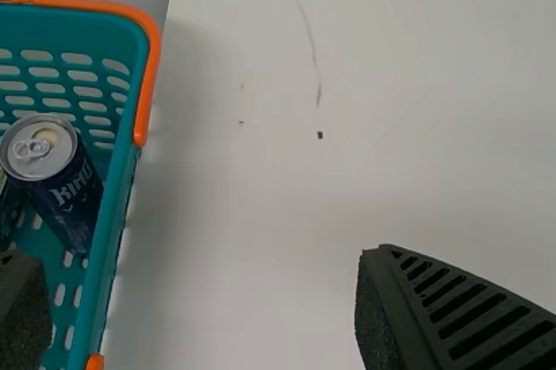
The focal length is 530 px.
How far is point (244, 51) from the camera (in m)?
0.416
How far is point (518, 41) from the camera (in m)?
0.420
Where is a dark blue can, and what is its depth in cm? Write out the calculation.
Location: (43, 158)
Edges: (35, 202), (89, 157)
Span in the image = sqrt((89 - 35)^2 + (202 - 157)^2) = 70 px
Actual span: about 5.0 cm
Distance from the camera = focal length * actual span / span in the image = 530 * 5.0 / 70 = 37.9 cm
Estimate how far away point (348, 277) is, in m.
0.340
